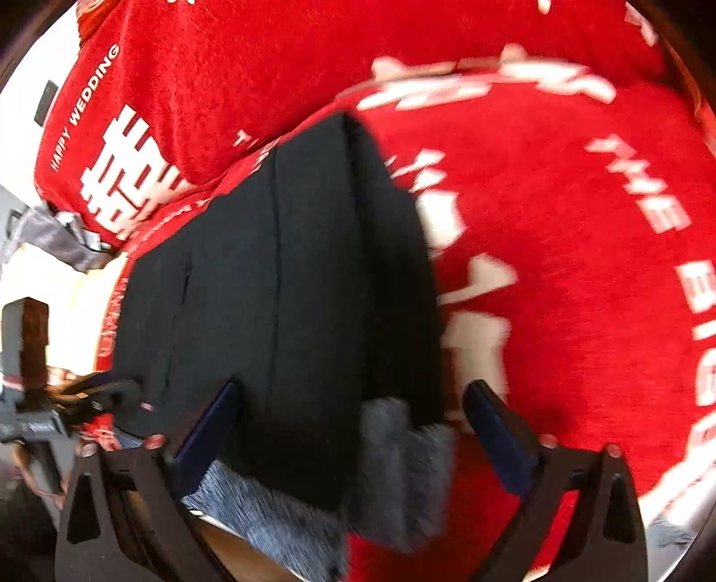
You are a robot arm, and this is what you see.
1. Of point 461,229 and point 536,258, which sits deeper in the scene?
It would be point 461,229.
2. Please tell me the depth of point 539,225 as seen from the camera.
Looks like 0.126 m.
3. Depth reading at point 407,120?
Looks like 0.236 m.
